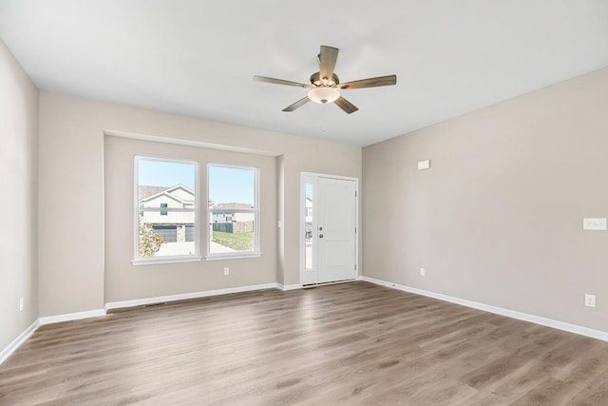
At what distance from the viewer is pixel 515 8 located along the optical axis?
7.26 feet

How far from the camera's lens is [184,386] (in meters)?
2.24

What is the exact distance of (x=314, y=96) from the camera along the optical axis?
9.49 ft

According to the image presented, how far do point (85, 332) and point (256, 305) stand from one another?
200 cm

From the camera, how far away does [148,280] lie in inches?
176

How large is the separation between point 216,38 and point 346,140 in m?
3.60

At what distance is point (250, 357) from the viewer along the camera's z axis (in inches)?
107

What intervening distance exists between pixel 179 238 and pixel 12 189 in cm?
216

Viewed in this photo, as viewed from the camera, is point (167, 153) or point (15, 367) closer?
point (15, 367)

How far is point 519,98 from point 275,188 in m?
3.85

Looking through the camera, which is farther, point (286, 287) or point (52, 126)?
point (286, 287)

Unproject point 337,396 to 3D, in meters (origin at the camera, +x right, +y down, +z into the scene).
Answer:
(0.24, 1.37, 2.13)

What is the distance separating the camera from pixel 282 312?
405 cm

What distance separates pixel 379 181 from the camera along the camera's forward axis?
5.91m

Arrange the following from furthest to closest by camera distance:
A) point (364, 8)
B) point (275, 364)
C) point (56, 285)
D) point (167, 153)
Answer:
point (167, 153) > point (56, 285) > point (275, 364) > point (364, 8)

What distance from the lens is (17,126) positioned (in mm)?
3000

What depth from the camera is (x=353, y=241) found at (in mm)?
6191

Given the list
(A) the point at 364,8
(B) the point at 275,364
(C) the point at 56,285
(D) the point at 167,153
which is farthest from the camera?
(D) the point at 167,153

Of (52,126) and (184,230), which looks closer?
(52,126)

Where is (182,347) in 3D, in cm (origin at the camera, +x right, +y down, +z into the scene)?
(-118, 141, 293)

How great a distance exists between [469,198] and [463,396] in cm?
292

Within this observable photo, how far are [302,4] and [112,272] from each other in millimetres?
4169

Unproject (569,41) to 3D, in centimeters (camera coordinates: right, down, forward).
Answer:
(231, -140, 261)
